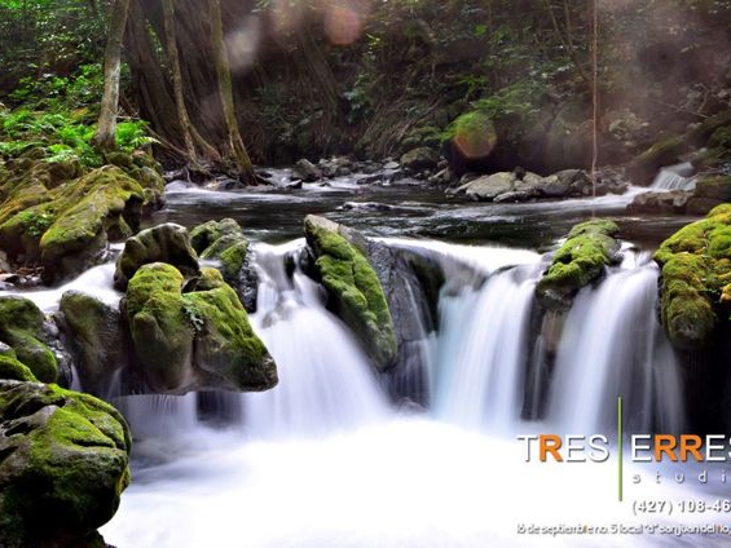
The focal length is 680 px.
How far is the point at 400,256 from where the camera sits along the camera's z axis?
27.8 feet

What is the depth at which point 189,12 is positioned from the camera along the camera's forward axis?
1974cm

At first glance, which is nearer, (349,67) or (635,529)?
(635,529)

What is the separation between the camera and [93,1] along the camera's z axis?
21162 millimetres

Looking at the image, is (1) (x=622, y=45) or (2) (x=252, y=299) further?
(1) (x=622, y=45)

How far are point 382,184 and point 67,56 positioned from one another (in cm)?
1181

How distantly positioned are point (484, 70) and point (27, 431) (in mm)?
18805

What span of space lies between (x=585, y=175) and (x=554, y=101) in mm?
3594

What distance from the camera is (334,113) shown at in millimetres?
22300

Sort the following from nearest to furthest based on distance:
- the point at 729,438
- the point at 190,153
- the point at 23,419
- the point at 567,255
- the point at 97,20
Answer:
the point at 23,419
the point at 729,438
the point at 567,255
the point at 190,153
the point at 97,20

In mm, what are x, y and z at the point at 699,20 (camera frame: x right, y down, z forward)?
(8138, -6200, 16759)

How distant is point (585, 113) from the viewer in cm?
1614

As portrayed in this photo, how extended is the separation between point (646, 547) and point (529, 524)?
2.68 ft

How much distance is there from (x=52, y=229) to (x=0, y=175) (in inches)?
130

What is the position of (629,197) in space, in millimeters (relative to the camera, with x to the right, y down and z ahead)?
(4987, -1455, 12971)

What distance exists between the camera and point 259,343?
19.6 ft

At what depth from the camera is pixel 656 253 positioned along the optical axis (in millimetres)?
7051

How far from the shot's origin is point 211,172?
55.8 ft

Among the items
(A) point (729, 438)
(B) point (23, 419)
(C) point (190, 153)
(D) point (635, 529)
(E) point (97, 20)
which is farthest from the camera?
(E) point (97, 20)

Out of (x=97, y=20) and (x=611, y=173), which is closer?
(x=611, y=173)

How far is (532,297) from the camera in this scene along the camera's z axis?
290 inches

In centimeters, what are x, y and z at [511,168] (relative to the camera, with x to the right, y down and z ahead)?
(344, -248, 1611)

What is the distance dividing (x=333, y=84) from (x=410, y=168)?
6.09 metres
